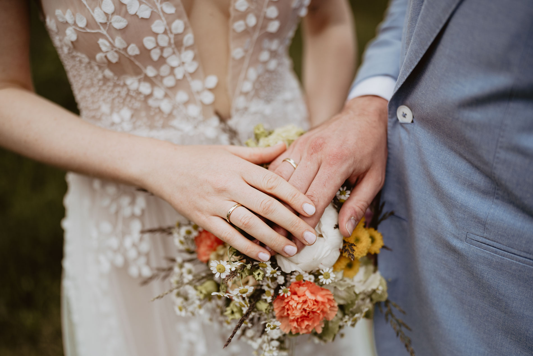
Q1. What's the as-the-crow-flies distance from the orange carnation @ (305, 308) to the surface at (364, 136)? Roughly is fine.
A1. Just about 19 centimetres.

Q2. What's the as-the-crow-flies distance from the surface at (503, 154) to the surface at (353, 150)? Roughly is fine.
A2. Just about 14 centimetres.

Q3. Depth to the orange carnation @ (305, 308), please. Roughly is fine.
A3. The orange carnation @ (305, 308) sits about 40 centimetres away.

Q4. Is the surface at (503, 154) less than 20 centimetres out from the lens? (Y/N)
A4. N.

